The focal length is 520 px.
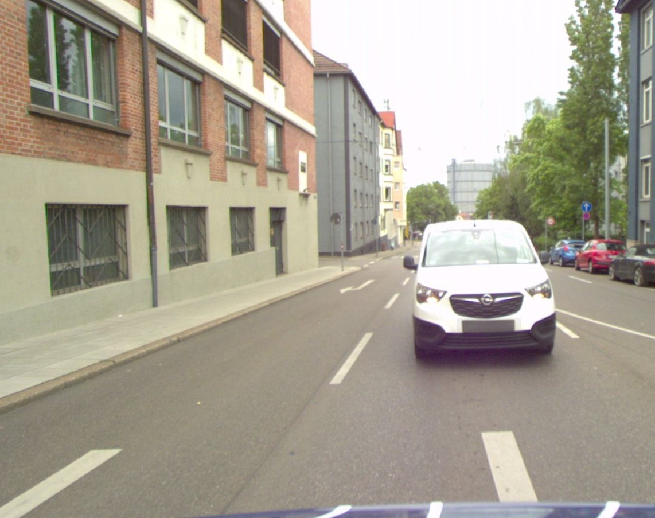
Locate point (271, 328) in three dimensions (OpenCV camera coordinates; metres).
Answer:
(-0.96, 1.36, 10.89)

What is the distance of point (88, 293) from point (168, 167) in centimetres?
393

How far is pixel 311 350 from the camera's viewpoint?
8424mm

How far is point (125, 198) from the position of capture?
39.1 ft

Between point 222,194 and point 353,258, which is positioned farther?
point 353,258

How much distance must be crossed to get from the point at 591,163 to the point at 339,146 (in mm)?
19522

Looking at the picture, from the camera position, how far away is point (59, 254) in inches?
409

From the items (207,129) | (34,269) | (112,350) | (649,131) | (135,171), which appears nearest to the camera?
(112,350)

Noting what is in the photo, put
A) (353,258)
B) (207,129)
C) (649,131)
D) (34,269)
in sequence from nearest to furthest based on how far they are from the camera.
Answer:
(34,269) < (207,129) < (649,131) < (353,258)

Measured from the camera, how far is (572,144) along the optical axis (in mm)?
35658

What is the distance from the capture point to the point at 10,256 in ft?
29.9

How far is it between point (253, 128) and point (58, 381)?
13568mm

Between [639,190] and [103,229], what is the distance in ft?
79.0

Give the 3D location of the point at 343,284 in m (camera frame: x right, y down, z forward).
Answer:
(0.82, 0.96, 20.47)

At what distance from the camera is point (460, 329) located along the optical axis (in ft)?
20.2

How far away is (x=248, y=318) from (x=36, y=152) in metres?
4.98

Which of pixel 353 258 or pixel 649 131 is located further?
pixel 353 258

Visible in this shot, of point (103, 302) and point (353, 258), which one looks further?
point (353, 258)

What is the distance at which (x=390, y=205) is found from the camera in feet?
211

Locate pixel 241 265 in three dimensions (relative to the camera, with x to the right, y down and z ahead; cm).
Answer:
(-254, 20, 1800)

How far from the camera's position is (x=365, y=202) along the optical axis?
46495 millimetres

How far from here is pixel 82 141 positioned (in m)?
10.7

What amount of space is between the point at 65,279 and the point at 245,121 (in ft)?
34.5
